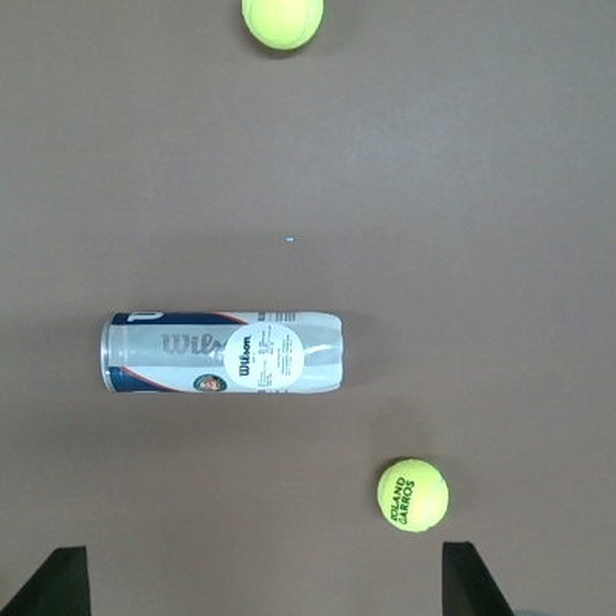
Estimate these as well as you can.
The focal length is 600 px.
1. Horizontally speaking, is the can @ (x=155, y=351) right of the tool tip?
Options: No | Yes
No
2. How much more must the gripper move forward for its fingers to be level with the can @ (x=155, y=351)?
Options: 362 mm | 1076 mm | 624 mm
362 mm
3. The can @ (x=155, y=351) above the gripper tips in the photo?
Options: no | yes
yes
